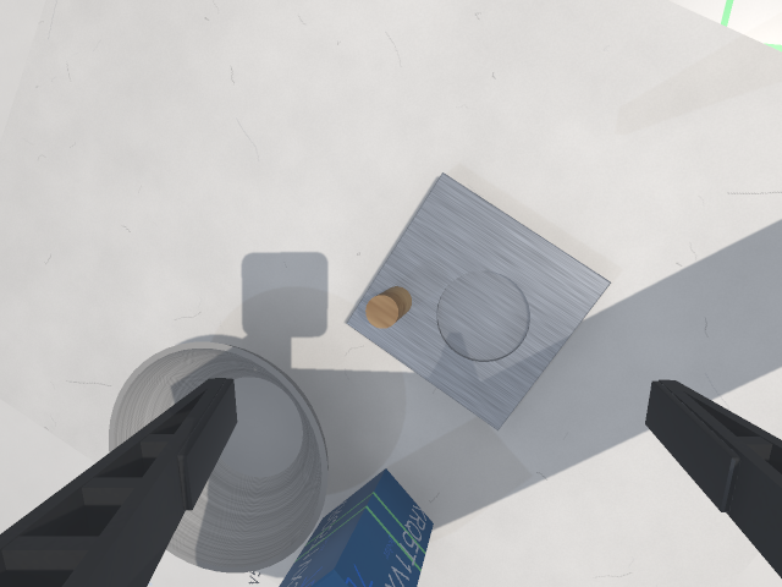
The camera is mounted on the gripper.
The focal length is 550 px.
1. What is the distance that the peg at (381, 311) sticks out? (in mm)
28 mm.
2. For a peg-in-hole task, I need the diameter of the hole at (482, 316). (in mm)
39 mm.
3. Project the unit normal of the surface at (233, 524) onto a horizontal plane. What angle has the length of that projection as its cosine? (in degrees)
33°.
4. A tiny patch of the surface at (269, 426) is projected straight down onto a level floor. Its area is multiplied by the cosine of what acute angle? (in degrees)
0°.
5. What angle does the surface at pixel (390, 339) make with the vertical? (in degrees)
90°.
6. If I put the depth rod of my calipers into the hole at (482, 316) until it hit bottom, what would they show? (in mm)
3 mm.
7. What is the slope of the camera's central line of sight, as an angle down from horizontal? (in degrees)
75°.
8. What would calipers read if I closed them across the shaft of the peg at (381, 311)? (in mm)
13 mm.
